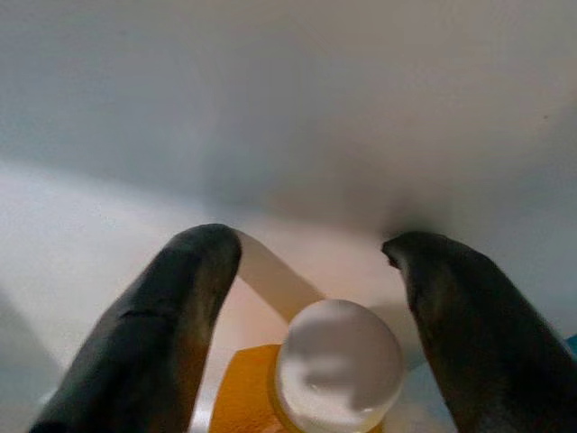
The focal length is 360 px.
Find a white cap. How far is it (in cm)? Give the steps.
Location: (339, 364)
Opposite edges: (277, 366), (403, 366)
Size in pixels = 403 - 277 = 126 px
Actual size: about 3.3 cm
Distance from the camera = focal length * actual size / size in pixels = 360 * 3.3 / 126 = 9.4 cm
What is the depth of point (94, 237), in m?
0.105
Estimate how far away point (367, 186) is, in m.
0.093
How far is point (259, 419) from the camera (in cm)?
9.9
